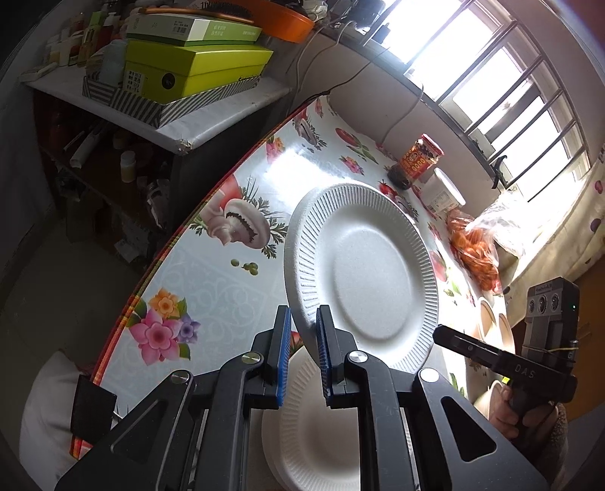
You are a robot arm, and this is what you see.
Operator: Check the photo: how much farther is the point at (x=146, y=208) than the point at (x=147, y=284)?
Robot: Just about 12.1 inches.
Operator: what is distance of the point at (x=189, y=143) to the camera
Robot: Its depth is about 9.7 inches.
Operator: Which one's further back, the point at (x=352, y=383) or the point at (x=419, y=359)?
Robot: It's the point at (x=419, y=359).
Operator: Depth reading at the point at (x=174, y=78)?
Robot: The depth is 8.3 inches.
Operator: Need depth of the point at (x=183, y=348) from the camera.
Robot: Looks like 5.5 inches.
